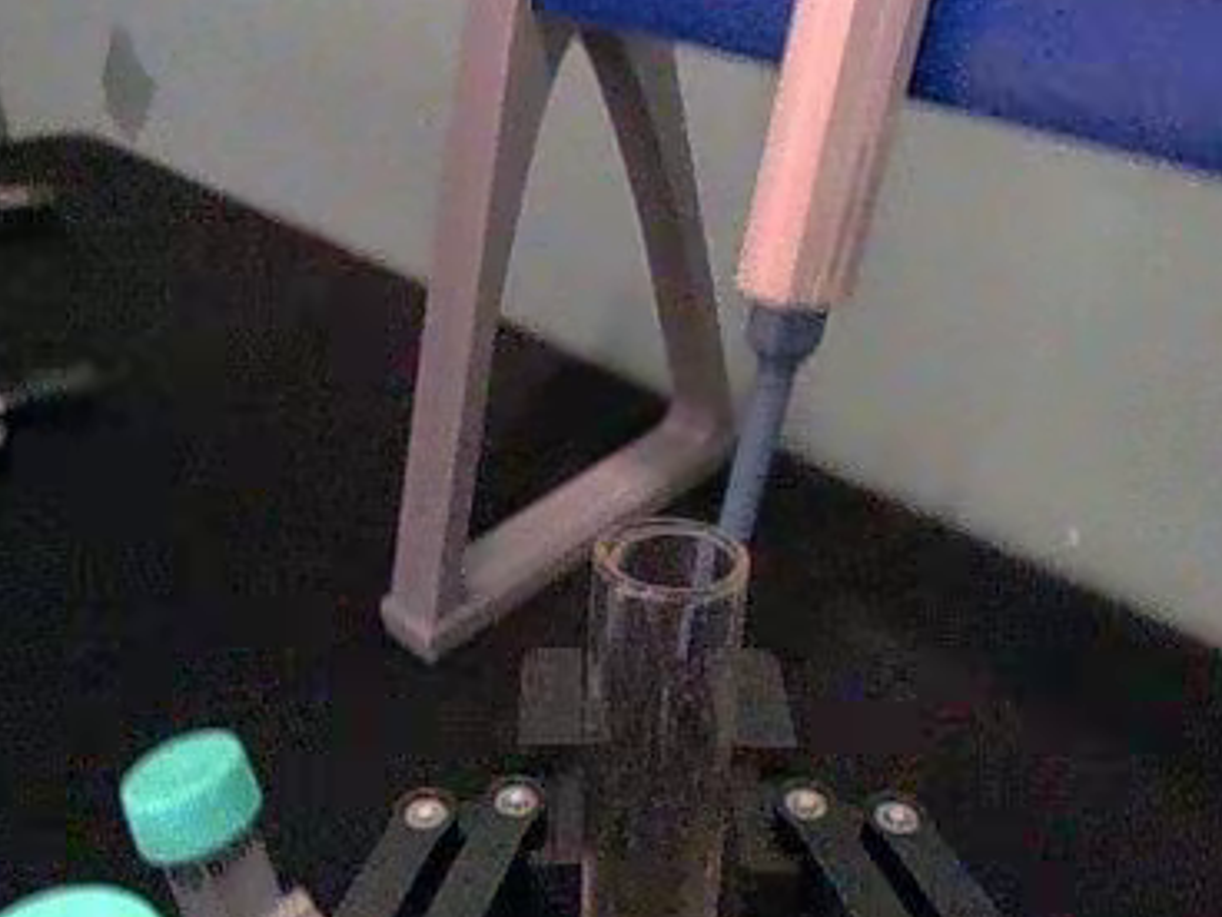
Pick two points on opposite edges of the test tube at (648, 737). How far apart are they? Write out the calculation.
Real size ≈ 1.6 cm
Edges: (586, 732), (731, 744)
Size in pixels = sqrt((731 - 586)^2 + (744 - 732)^2) = 145 px
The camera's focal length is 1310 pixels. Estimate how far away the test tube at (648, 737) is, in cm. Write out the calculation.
Distance = focal length * real size / size in pixels = 1310 * 1.6 / 145 = 14.5 cm
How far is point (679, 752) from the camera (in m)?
0.14
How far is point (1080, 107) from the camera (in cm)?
26.4
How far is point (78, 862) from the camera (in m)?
0.35
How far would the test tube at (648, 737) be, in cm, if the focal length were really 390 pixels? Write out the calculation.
Distance = focal length * real size / size in pixels = 390 * 1.6 / 145 = 4.3 cm
